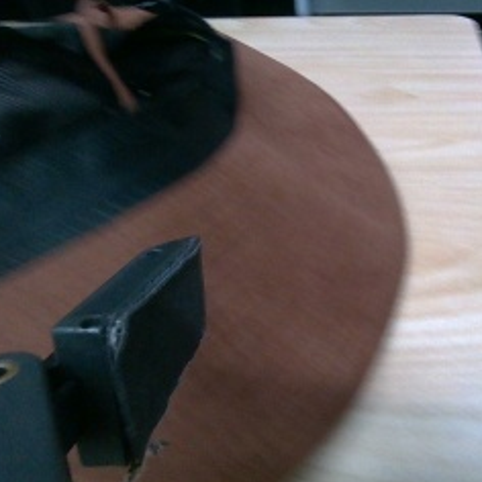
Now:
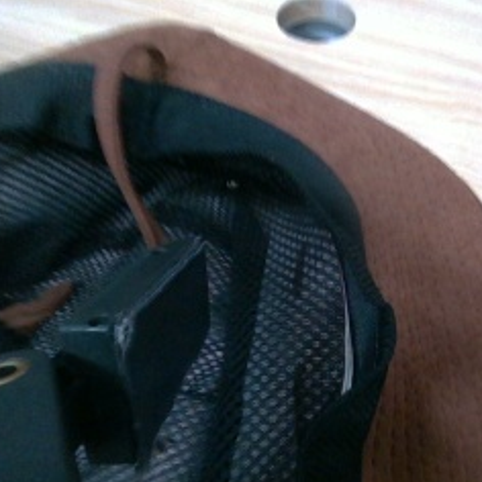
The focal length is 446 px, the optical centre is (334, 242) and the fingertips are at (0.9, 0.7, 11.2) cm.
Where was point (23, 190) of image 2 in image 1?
[42, 93]
